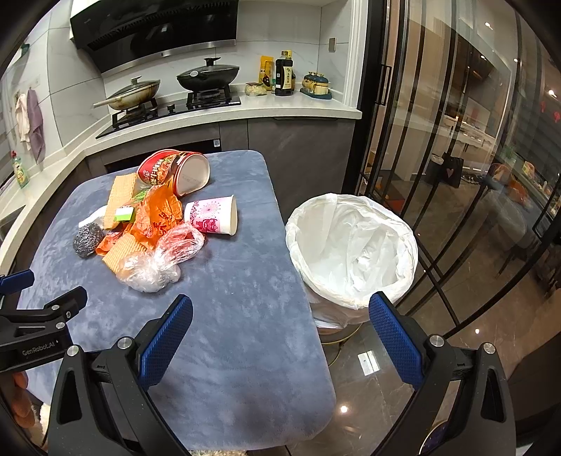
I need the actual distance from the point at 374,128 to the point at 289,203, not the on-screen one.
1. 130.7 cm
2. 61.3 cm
2
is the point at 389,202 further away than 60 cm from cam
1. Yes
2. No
1
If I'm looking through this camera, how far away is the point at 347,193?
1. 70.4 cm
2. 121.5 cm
2
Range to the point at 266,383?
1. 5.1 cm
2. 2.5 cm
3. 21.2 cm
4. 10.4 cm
3
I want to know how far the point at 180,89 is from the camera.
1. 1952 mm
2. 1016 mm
2
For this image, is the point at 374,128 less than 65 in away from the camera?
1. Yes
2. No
1
